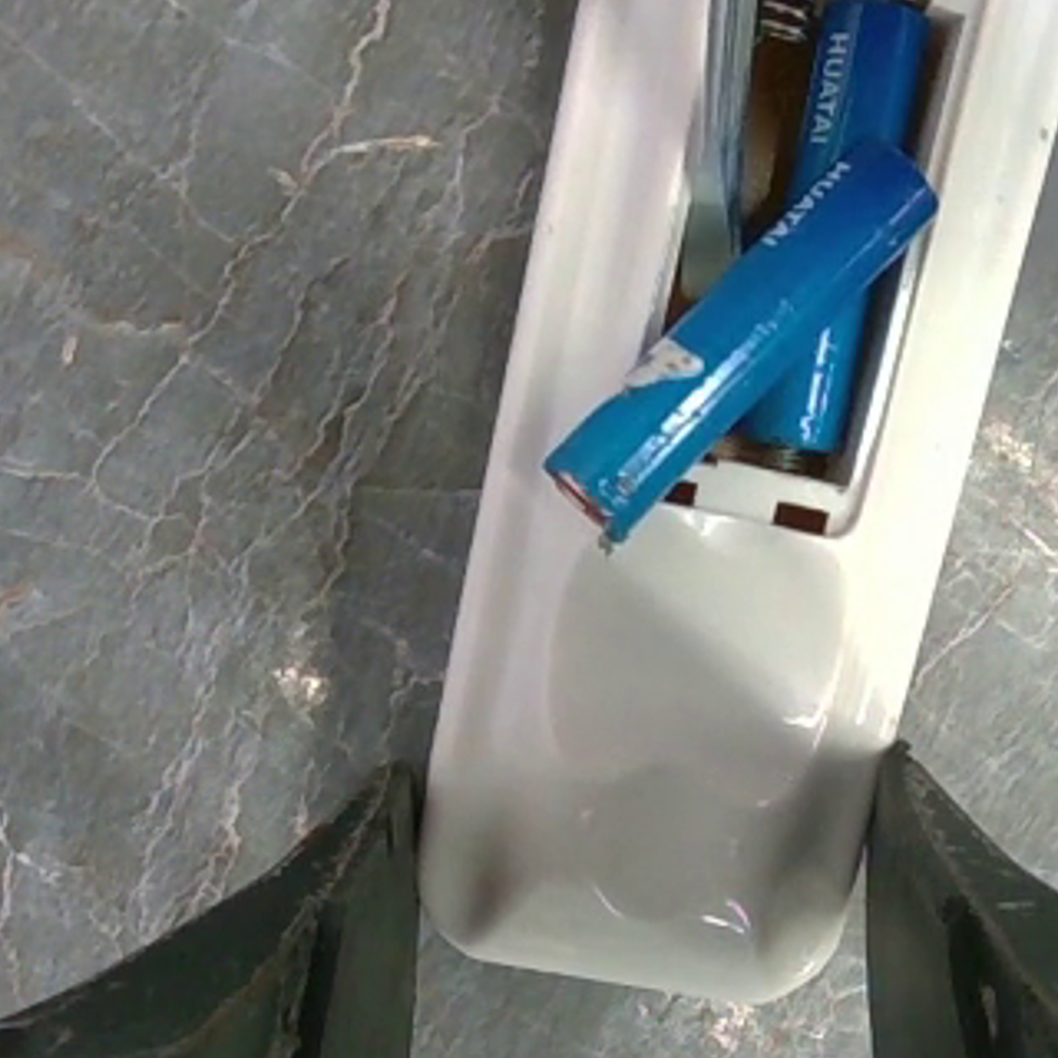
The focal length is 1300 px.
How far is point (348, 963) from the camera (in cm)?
9.6
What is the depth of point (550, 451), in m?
0.129
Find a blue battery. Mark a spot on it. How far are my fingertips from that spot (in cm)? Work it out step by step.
Where the fingertips would meet: at (651, 801), depth ~ 14.9 cm
Blue battery: at (705, 371), depth ~ 11.9 cm
Ahead = object depth - fingertip depth = 11.9 - 14.9 = -3.0 cm
Right of the fingertips ~ 0.5 cm
Down from the fingertips ~ -4.3 cm
Total distance = sqrt(ahead**2 + right**2 + down**2) = sqrt((-3.0)**2 + 0.5**2 + (-4.3)**2) = 5.3 cm
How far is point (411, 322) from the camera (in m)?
0.142
